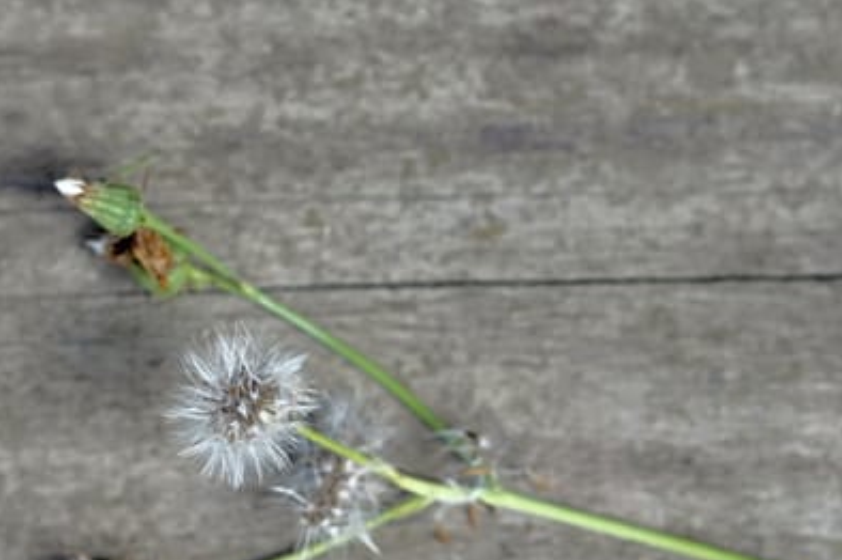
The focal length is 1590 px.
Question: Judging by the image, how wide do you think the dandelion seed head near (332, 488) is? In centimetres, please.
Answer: 1.5 cm

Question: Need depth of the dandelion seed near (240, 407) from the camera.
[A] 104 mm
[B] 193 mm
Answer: B

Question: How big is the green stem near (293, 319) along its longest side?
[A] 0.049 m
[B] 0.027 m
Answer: A

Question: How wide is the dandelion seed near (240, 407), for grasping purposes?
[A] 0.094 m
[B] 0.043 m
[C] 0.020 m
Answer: C

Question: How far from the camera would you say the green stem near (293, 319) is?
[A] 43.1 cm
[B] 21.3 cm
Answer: B

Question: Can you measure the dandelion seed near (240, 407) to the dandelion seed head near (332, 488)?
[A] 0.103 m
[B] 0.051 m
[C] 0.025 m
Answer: C

